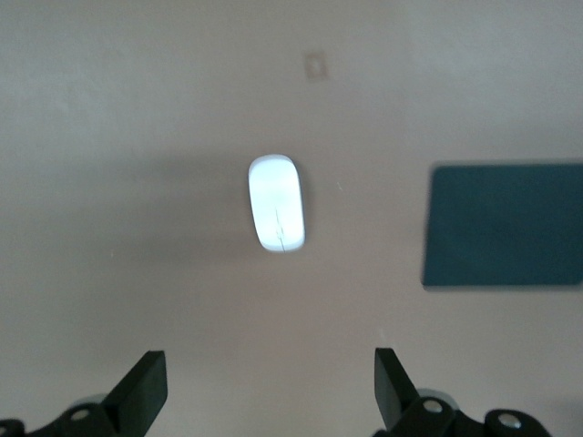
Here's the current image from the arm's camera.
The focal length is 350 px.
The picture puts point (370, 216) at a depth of four hundred thirty millimetres.
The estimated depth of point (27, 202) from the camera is four hundred forty-five millimetres.
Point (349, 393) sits five hundred fifteen millimetres from the camera.
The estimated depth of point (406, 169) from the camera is four hundred ten millimetres.
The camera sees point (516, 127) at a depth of three hundred eighty-nine millimetres.
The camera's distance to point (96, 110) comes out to four hundred five millimetres.
